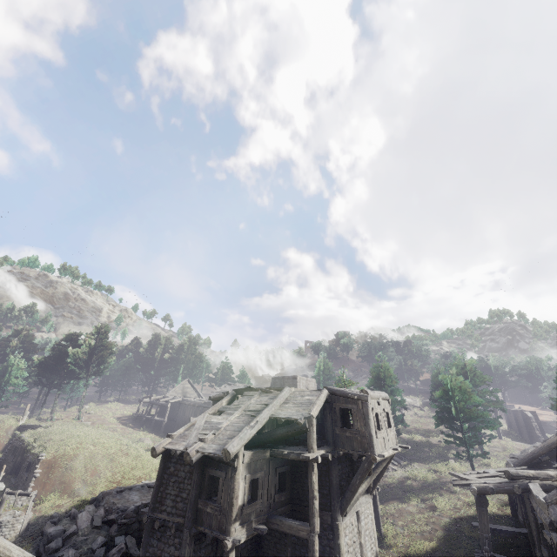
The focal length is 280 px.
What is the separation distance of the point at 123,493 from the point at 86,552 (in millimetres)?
5386

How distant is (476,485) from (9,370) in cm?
6216

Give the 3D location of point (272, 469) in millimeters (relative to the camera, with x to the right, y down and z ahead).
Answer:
(-288, 9737, 14195)

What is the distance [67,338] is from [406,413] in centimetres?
6578

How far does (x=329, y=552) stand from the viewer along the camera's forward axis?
1316cm

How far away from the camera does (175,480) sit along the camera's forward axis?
44.8ft

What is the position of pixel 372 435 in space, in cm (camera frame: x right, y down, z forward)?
(479, 797, 1412)

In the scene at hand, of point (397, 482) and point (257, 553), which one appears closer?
point (257, 553)

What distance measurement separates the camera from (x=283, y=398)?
16219 mm

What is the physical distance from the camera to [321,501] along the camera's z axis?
14172 millimetres

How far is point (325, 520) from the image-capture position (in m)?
13.7

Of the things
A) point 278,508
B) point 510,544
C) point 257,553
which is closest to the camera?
point 278,508

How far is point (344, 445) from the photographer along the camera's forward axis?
14.7 metres

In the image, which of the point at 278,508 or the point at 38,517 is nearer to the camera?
the point at 278,508

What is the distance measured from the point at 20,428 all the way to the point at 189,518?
31.5 m

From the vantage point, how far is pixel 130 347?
3073 inches

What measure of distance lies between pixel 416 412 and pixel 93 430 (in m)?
62.7

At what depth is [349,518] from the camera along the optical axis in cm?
1427

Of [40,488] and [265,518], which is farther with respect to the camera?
[40,488]

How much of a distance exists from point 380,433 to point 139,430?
1571 inches

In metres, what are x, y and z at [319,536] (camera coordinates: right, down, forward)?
(2.02, 12.61, 13.61)

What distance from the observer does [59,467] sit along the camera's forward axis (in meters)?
21.6

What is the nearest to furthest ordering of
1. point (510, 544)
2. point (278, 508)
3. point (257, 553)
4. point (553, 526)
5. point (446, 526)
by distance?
1. point (553, 526)
2. point (278, 508)
3. point (257, 553)
4. point (510, 544)
5. point (446, 526)
